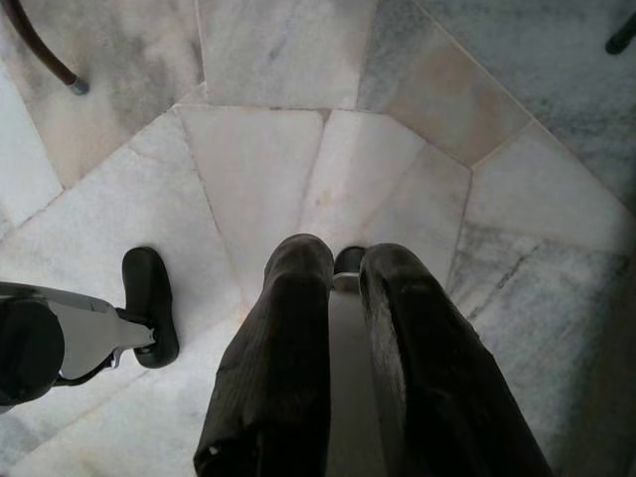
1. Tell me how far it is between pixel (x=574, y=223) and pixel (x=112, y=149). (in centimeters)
74.8 cm
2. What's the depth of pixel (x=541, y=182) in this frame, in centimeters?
62.2 cm
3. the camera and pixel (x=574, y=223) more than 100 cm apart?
No
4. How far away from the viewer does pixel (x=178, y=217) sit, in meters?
0.661 m
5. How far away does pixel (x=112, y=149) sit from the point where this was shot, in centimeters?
64.9 cm
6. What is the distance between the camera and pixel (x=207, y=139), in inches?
25.5 in
